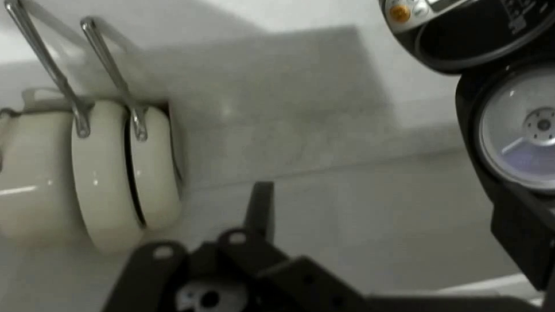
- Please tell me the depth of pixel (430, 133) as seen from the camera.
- 108.6 cm
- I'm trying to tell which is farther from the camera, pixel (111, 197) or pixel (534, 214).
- pixel (111, 197)
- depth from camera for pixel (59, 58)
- 74.9 cm
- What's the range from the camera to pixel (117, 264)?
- 97.4 cm
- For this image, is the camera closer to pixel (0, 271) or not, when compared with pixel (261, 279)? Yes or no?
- no
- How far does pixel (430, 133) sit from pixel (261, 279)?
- 107.5 cm
